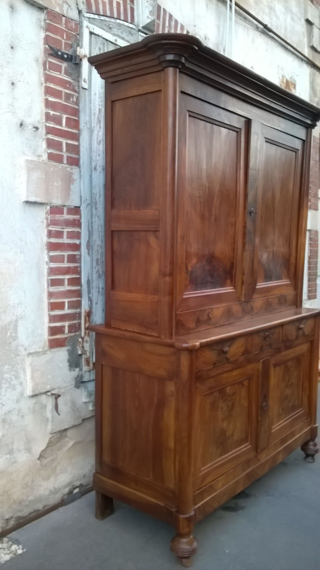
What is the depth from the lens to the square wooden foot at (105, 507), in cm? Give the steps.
Edges: (100, 492), (100, 520)
Real size parallel to the image plane ≈ 14.9 cm
Apparent size = 520 - 492 = 28 px
Focal length ≈ 500 px
Depth = focal length · real size / apparent size = 500 · 14.9 / 28 = 266.1 cm
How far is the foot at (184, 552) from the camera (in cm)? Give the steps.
Edges: (184, 534), (184, 566)
Real size parallel to the image plane ≈ 14.5 cm
Apparent size = 566 - 534 = 32 px
Depth = focal length · real size / apparent size = 500 · 14.5 / 32 = 226.6 cm
